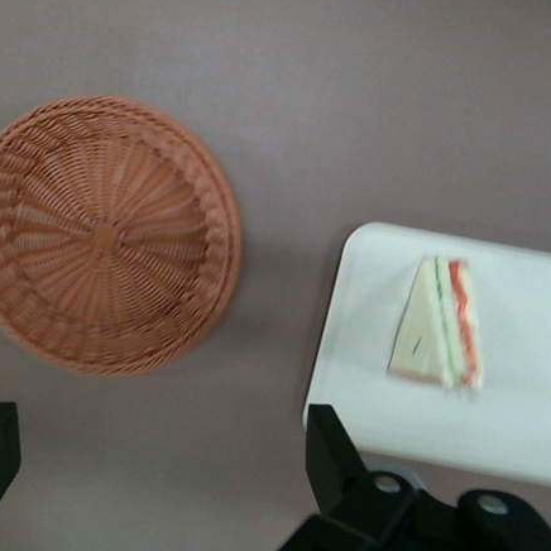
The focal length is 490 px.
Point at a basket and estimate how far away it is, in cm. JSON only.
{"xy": [102, 234], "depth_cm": 54.8}
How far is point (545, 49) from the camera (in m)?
0.50
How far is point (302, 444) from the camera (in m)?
0.60
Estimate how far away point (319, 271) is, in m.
0.56
